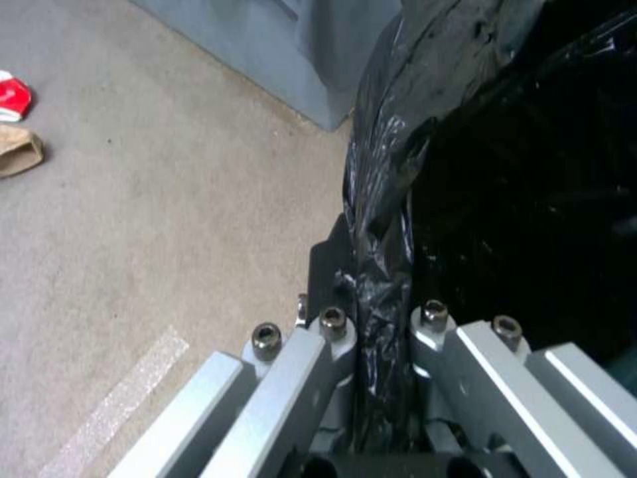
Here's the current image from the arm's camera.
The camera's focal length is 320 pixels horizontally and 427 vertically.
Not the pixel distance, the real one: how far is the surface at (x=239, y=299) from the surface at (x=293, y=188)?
The distance is about 6.7in.
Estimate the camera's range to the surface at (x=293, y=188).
It's about 21.9in away.
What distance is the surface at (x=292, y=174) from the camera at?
I'd estimate 22.4in.
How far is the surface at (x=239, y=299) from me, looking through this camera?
Its depth is about 18.9in.
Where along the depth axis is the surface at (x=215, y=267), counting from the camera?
I'd say 20.1in.
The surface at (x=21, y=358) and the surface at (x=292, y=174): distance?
Roughly 18.3in.
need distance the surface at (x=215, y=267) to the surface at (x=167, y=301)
About 3.2in.
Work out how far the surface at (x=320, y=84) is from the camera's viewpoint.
The camera is 20.5in from the surface at (x=320, y=84).
